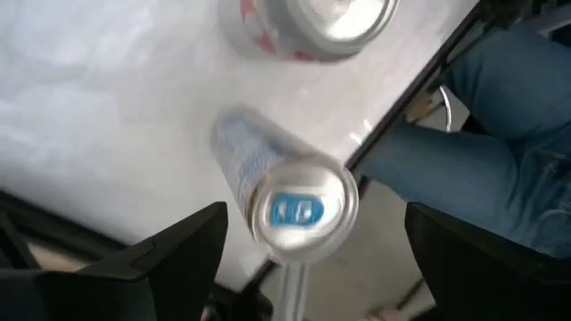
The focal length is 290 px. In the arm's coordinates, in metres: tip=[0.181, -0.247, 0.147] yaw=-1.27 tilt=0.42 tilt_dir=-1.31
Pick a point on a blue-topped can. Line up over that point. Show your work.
Blue-topped can: at (290, 209)
Where the gripper would land: (295, 194)
Offset right in the image ≈ -0.003 m
Offset up in the image ≈ -0.006 m
Image right, in the arm's axes = (cos(yaw), sin(yaw)) = (cos(-1.27), sin(-1.27)) = (0.296, -0.955)
Image up, in the arm's axes = (-sin(yaw), cos(yaw)) = (0.955, 0.296)
Move = offset right × image right + offset up × image up = -0.003 × (0.296, -0.955) + (-0.006) × (0.955, 0.296) = (-0.007, 0.001) m
New position = tip + move = (0.181, -0.247) + (-0.007, 0.001) = (0.174, -0.246) m
Distance to move = √((-0.007)² + 0.001²) = 0.007 m
Lined up already (within 0.02 m)? 0.007 < 0.02, so yes
